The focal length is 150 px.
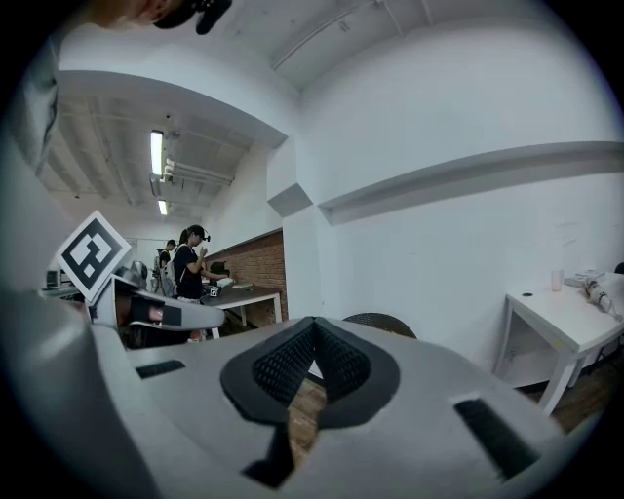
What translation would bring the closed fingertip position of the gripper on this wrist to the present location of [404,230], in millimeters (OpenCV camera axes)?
(571, -150, 731)

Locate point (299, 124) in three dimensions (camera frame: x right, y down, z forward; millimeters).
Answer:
(-143, -1233, 1238)

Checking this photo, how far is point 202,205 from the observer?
4.066m

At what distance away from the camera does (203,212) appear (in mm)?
4630

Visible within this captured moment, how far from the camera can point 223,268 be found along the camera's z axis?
241.5cm

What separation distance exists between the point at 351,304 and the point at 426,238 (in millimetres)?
687

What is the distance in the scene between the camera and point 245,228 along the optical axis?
203.5 cm

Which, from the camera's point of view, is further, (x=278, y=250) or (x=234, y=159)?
(x=234, y=159)

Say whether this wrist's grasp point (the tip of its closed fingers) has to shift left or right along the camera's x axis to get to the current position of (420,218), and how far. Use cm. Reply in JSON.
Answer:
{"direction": "right", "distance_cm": 65.3}

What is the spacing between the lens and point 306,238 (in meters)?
1.128

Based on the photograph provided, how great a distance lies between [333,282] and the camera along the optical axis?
1117 millimetres

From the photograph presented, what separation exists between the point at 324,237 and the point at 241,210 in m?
1.700

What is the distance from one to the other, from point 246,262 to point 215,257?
6.743ft

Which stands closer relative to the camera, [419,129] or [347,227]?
[419,129]

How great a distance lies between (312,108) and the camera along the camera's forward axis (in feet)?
3.908

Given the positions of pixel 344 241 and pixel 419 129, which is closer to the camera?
pixel 419 129

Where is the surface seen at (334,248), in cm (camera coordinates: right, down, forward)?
(16.8, 1.6, 117.2)

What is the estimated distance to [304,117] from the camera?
125.8 cm

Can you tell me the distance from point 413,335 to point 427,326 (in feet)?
0.476

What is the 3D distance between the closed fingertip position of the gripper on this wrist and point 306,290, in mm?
1043

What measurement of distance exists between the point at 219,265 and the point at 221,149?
215.4 centimetres

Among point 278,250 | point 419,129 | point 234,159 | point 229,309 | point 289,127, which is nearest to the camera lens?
point 419,129

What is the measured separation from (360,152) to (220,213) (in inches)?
128.07

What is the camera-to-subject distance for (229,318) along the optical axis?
2488 millimetres

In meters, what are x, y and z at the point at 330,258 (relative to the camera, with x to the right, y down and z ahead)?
(0.124, 0.098, 1.123)

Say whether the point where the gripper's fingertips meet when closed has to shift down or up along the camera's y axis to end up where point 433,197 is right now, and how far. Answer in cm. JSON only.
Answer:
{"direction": "up", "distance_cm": 34.5}

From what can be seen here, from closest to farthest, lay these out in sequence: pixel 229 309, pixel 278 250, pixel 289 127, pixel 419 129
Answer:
1. pixel 419 129
2. pixel 289 127
3. pixel 278 250
4. pixel 229 309
